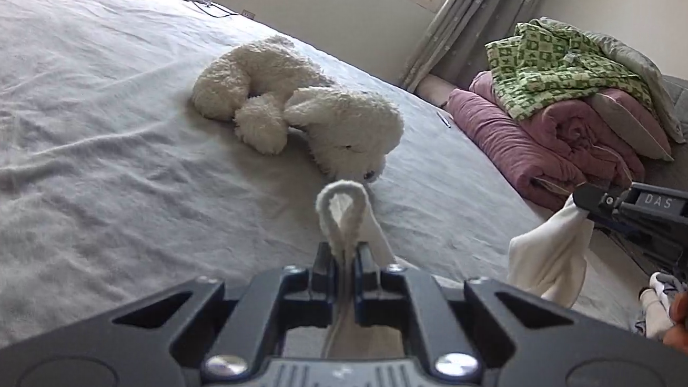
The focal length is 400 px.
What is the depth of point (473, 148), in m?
1.14
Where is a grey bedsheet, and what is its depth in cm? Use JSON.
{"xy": [78, 187], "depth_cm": 24.2}
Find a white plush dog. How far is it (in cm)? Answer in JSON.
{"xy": [265, 88], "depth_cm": 51.1}
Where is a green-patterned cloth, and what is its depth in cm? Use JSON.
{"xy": [543, 66], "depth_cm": 109.9}
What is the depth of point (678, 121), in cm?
93.1
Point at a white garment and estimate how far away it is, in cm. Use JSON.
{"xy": [549, 256], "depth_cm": 23.8}
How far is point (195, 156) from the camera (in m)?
0.36
